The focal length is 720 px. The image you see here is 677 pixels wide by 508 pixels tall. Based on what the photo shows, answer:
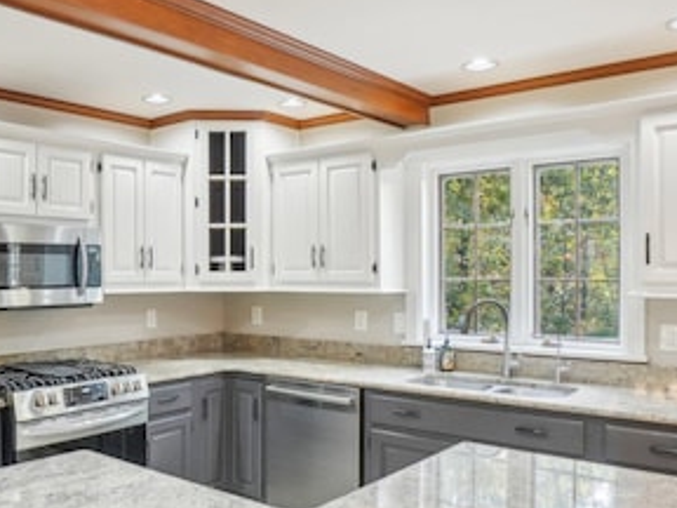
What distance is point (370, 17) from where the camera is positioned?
3.00 meters

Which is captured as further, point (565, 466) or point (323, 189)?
point (323, 189)

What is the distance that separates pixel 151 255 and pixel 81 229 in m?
0.57

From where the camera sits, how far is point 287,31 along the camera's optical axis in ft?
10.1

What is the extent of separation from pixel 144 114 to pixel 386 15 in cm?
202

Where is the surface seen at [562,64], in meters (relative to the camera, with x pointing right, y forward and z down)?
(1.05, 3.86, -0.92)

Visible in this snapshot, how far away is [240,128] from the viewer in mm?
4529

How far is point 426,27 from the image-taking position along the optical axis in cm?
316

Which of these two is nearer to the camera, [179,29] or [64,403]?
[179,29]

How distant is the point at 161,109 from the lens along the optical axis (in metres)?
4.35

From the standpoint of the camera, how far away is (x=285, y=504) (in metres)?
4.05

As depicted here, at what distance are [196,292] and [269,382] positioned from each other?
3.31ft

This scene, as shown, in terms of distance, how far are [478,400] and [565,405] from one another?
365 millimetres

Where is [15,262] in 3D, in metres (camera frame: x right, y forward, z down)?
(-1.61, 3.36, 0.04)

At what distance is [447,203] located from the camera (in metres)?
4.42

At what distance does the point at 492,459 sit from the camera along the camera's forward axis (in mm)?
2134

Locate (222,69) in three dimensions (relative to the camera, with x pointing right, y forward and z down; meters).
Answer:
(-0.50, 3.02, -0.77)

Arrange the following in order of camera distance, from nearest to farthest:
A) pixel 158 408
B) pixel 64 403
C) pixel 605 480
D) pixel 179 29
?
pixel 605 480 < pixel 179 29 < pixel 64 403 < pixel 158 408

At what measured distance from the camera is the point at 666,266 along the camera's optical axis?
3.47 m

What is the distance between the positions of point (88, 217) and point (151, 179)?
0.52m

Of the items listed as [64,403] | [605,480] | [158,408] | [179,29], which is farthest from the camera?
[158,408]

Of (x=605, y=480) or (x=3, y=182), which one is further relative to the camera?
(x=3, y=182)

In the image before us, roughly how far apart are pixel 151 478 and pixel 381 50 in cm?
234
